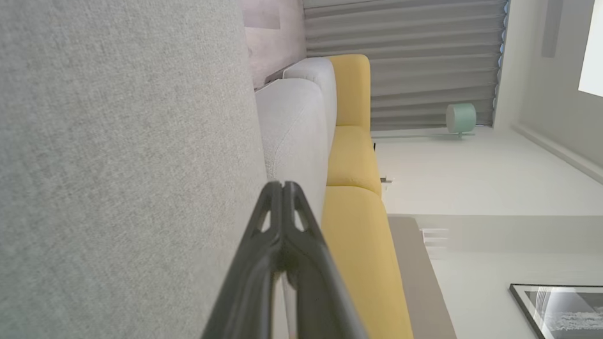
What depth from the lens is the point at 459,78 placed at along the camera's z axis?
3.49 meters

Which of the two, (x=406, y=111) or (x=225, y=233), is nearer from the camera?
(x=225, y=233)

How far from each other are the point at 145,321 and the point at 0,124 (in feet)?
0.38

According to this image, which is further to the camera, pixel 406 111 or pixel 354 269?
pixel 406 111

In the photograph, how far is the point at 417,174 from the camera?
2.60m

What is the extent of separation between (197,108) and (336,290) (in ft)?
0.59

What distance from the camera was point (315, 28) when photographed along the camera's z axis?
3.44m

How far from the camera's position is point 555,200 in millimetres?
2106

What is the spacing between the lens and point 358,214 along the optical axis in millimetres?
1521

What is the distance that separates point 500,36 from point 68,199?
13.377 ft

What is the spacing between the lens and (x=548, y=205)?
205.2 centimetres

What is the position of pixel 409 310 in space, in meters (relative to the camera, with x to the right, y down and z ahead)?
(0.456, 0.598, 1.350)

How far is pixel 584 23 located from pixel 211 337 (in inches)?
142.39

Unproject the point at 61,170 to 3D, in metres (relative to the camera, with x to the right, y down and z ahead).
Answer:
(-0.091, 0.001, 0.111)

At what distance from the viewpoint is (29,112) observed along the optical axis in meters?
0.10

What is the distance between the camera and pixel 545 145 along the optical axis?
294.5 cm

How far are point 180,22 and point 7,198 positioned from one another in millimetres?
148

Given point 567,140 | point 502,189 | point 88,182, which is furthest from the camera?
point 567,140

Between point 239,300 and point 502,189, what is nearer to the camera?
point 239,300

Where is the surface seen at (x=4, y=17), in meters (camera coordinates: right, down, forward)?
(-0.097, -0.050, 0.090)

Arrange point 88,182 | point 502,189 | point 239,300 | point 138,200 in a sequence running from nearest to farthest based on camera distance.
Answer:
point 239,300 → point 88,182 → point 138,200 → point 502,189

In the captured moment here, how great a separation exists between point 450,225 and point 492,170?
88.5 centimetres

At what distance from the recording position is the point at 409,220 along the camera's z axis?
200.4 cm
